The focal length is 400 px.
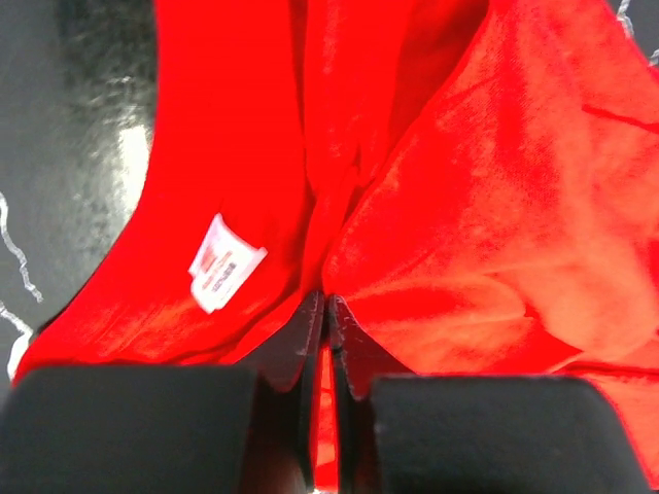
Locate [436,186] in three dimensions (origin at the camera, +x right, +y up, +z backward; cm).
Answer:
(3.9, 2.4, -14.7)

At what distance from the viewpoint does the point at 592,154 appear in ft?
0.533

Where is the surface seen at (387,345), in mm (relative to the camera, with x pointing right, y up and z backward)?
(13, -22, -93)

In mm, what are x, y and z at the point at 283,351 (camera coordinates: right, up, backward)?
(-10, -22, -89)

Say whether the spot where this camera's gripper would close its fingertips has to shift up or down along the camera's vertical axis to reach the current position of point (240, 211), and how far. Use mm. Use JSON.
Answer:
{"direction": "up", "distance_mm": 33}

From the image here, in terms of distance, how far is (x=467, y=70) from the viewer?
136 millimetres

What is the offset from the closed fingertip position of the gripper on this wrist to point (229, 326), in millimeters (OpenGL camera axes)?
(-37, -9, -3)

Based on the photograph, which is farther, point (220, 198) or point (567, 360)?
point (567, 360)

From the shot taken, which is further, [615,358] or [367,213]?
[615,358]

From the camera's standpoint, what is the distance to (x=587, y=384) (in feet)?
0.110

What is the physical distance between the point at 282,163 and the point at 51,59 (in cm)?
7.2

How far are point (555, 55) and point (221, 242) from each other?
0.442ft

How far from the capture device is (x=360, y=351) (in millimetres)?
90

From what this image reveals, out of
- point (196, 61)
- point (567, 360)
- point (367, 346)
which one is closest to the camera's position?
point (367, 346)

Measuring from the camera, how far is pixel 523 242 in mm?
159

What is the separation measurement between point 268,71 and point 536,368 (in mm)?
181

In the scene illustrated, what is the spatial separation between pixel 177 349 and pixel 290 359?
86mm

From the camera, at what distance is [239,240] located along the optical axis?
0.140 m

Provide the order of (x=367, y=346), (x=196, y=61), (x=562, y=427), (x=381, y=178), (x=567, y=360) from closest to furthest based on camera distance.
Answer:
(x=562, y=427) → (x=367, y=346) → (x=196, y=61) → (x=381, y=178) → (x=567, y=360)

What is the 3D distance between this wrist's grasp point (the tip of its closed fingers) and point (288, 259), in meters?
0.021

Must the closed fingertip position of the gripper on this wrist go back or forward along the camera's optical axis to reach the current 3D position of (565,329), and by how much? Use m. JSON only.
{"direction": "forward", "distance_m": 0.042}

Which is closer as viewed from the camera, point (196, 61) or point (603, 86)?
point (196, 61)

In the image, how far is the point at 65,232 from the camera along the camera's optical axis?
134mm

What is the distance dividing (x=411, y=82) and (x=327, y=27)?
35 mm

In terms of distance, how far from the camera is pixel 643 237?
184 millimetres

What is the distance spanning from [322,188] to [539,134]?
82 millimetres

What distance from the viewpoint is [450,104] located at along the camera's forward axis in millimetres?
140
